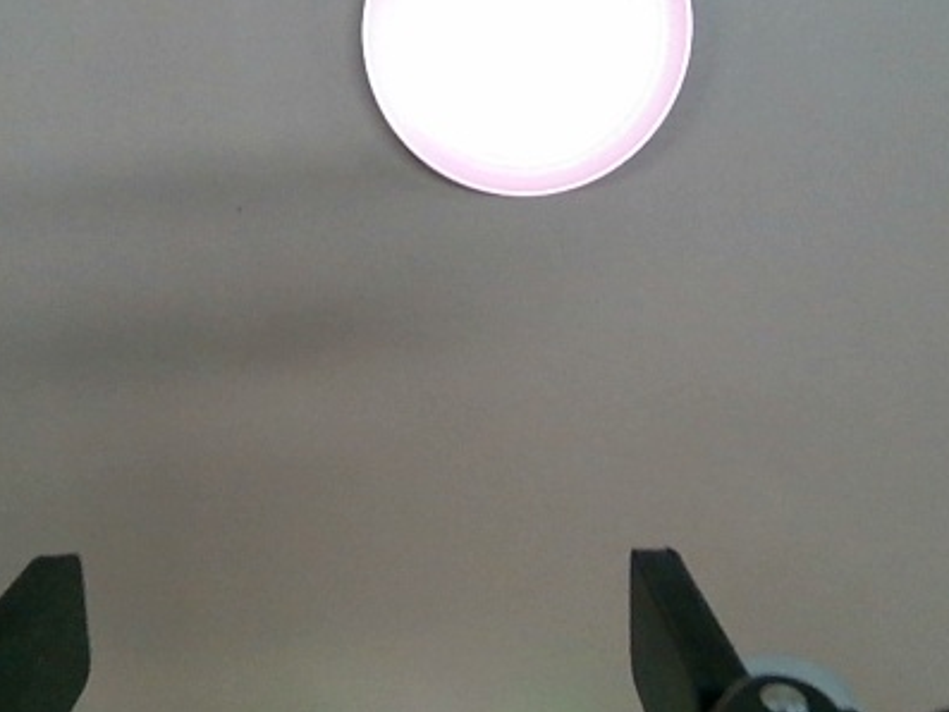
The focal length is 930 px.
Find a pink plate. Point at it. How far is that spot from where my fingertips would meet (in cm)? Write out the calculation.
Where the fingertips would meet: at (358, 567), depth ≈ 16.4 cm
Pink plate: at (527, 22), depth ≈ 56.9 cm
Forward = object depth - fingertip depth = 56.9 - 16.4 = 40.5 cm
Right of the fingertips ≈ 7.7 cm
Down from the fingertips ≈ -18.8 cm
Distance = √(forward² + right² + down²) = √(40.5² + 7.7² + (-18.8)²) = 45.3 cm
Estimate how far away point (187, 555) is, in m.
0.658
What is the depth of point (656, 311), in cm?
60.8
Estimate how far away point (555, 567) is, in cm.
64.7
